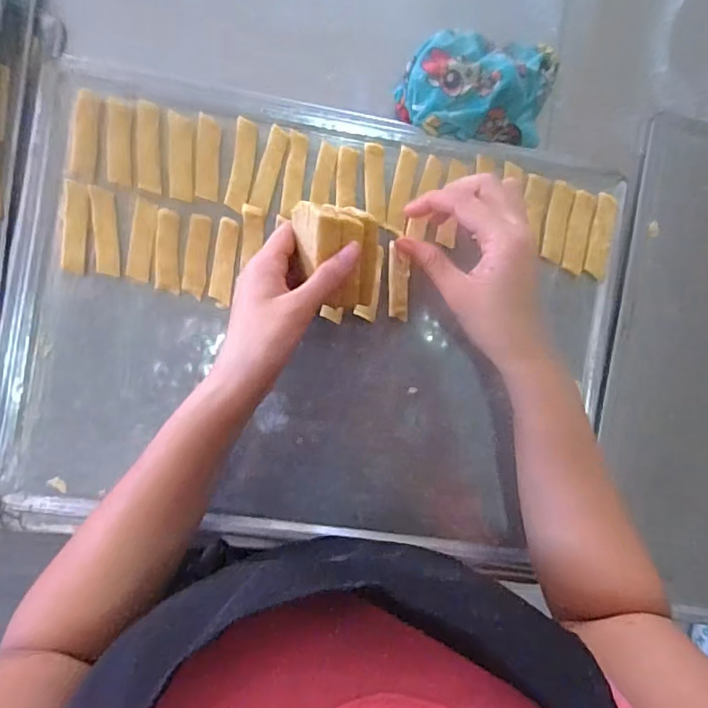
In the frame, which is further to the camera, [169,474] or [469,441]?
[469,441]

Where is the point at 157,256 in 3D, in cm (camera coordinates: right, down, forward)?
(-15.1, -7.5, 40.0)

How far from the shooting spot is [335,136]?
15.98 inches

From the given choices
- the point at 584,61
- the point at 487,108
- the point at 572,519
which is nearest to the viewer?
the point at 572,519

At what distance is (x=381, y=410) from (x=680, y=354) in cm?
29.3

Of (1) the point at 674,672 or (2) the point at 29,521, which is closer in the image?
(1) the point at 674,672

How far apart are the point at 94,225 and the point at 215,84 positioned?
0.477 ft

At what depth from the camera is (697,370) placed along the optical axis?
0.488 meters

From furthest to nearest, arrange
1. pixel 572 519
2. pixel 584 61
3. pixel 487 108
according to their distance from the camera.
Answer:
pixel 584 61
pixel 487 108
pixel 572 519

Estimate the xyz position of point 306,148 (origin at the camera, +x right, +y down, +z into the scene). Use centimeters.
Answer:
(-3.7, -16.0, 40.4)

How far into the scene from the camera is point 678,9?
47.5cm

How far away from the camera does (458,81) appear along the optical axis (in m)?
0.394

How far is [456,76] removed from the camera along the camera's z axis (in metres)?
0.394

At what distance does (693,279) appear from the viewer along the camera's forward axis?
1.592 ft

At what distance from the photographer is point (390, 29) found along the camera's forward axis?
43.7 cm

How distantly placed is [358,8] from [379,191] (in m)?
0.165

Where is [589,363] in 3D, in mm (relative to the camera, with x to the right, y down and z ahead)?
(195, 7, 430)

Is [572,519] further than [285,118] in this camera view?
No

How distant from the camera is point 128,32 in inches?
16.52

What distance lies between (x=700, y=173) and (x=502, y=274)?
308 millimetres

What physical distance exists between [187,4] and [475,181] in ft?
0.960

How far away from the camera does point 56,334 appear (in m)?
0.392

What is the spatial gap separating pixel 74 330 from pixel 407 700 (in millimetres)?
337
